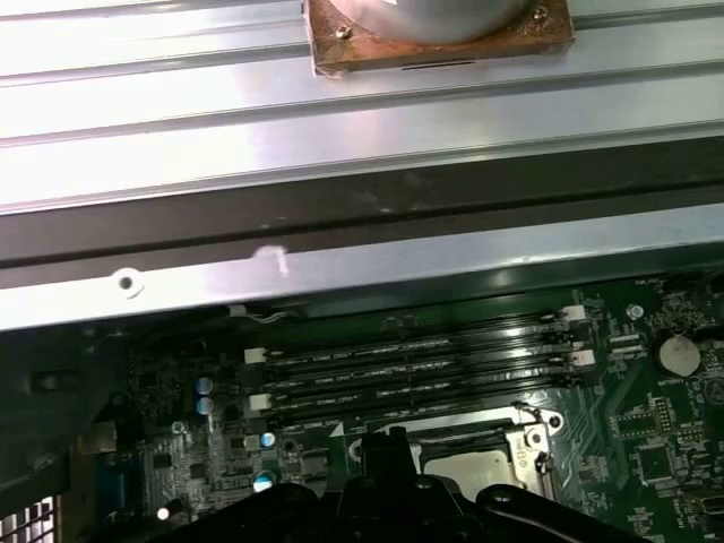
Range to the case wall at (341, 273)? Roughly 72mm.
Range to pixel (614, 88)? Roughly 268mm.
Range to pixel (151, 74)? Roughly 260mm.
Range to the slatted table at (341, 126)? Roughly 259mm.
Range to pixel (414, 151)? Roughly 257mm.
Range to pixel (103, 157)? Roughly 250mm.
